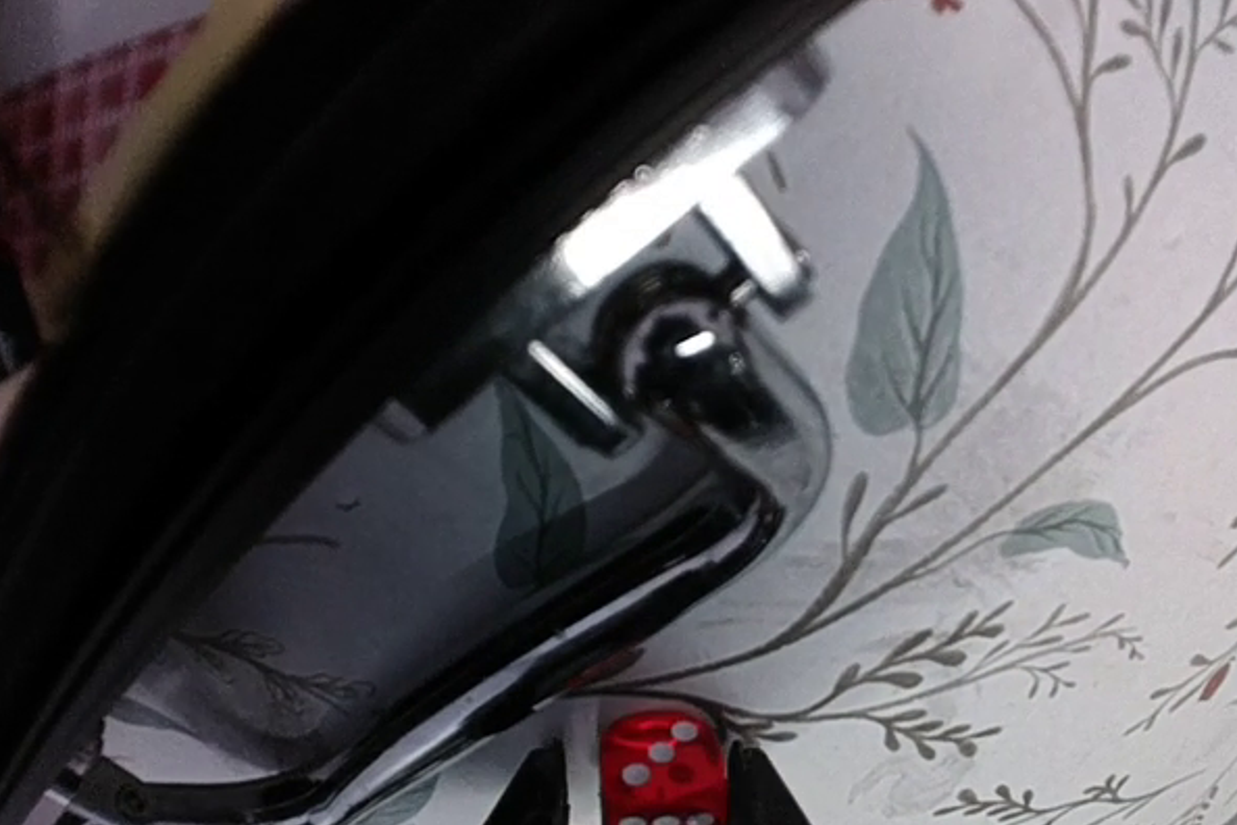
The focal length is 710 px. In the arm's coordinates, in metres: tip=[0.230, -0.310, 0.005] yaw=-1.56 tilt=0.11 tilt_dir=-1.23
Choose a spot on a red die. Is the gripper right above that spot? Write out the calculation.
Red die: pixel (663, 757)
Spot straight below the gripper: (648, 778)
Error right in the image ≈ 0.002 m
Error up in the image ≈ 0.012 m
Image right, in the arm's axes = (cos(yaw), sin(yaw)) = (cos(-1.56), sin(-1.56)) = (0.011, -1.000)
Image up, in the arm's axes = (-sin(yaw), cos(yaw)) = (1.000, 0.011)
Move = error right × image right + error up × image up = 0.002 × (0.011, -1.000) + 0.012 × (1.000, 0.011) = (0.012, -0.002) m
Target = tip + move = (0.230, -0.310) + (0.012, -0.002) = (0.242, -0.312) m
Length of the move = √(0.012² + (-0.002)²) = 0.012 m
Lined up (within 0.02 m)? 0.012 < 0.02, so yes
